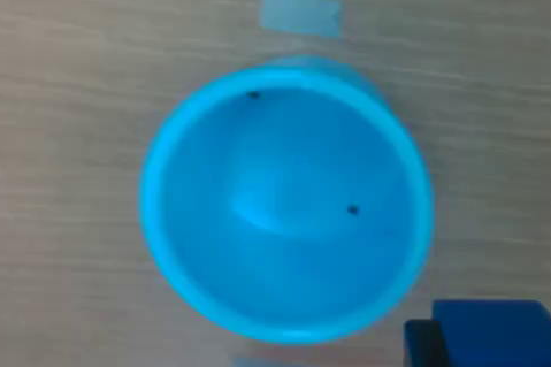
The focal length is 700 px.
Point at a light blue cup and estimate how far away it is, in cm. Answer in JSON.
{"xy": [289, 199], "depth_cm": 31.0}
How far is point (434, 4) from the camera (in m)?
0.291
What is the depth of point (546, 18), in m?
0.292
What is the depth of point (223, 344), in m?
0.337
